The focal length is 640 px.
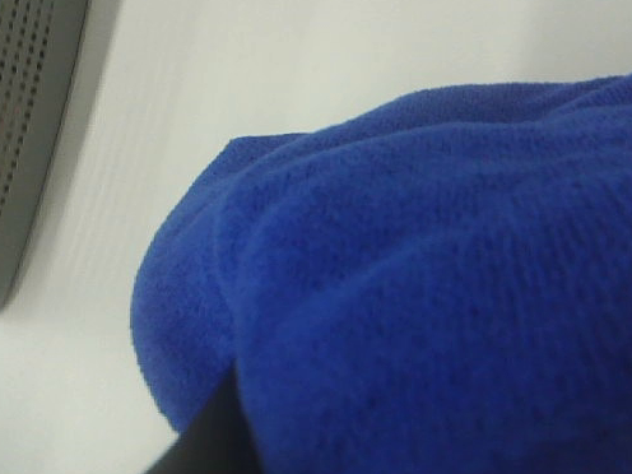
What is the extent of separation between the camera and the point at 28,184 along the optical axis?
48.9 centimetres

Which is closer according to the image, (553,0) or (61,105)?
(553,0)

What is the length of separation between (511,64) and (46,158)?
35.8cm

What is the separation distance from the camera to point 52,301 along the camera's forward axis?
0.500 meters

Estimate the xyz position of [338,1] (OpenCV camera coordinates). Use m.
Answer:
(0.014, -0.144, 0.388)

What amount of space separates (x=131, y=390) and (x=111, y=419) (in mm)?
28

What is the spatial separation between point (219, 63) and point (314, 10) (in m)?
0.078

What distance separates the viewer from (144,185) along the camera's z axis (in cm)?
46.0

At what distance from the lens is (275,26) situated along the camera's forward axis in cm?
41.2

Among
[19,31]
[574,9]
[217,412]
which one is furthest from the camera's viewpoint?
[19,31]

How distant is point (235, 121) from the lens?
420mm

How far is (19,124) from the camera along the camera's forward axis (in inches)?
18.42

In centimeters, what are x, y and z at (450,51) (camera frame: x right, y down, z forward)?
(7.2, -9.9, 34.2)

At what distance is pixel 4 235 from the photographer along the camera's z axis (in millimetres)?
485

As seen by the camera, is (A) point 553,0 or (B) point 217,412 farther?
(A) point 553,0

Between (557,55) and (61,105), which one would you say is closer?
(557,55)

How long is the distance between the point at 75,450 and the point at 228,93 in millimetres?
281

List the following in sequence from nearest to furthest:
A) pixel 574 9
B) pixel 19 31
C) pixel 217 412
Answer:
pixel 217 412, pixel 574 9, pixel 19 31

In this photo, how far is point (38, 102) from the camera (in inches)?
18.76

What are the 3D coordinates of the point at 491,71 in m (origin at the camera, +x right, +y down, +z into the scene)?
(0.089, -0.085, 0.329)

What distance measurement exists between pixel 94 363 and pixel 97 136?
0.175m

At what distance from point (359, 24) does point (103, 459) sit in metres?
0.340

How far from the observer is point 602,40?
0.303 metres
